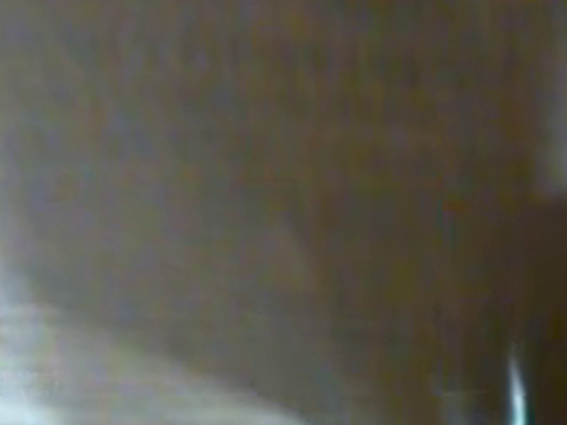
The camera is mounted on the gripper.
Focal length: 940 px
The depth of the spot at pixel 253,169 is 0.090 m.
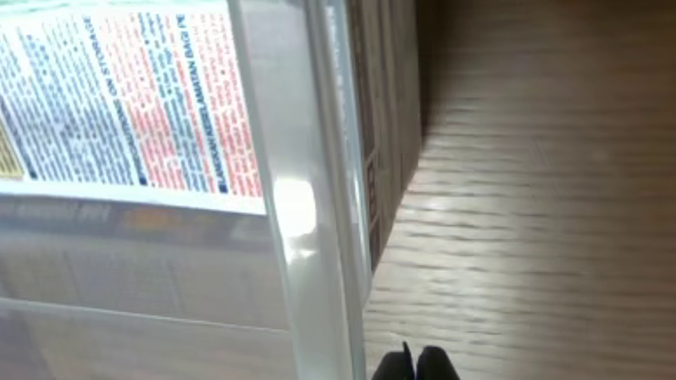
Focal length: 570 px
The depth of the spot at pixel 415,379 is 0.081 m.
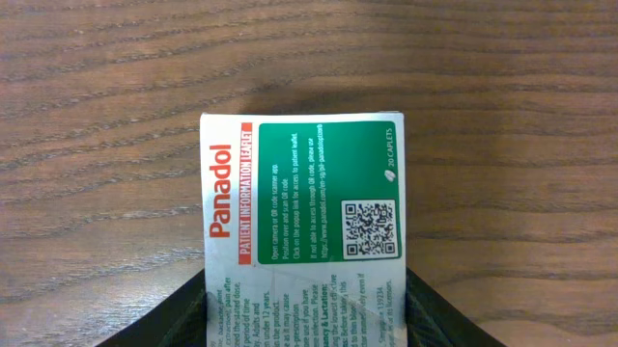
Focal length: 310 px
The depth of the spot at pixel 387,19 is 0.108 m.
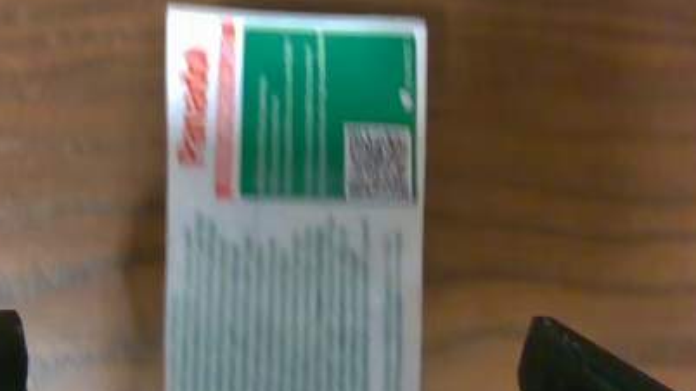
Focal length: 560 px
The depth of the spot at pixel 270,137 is 0.102 m.
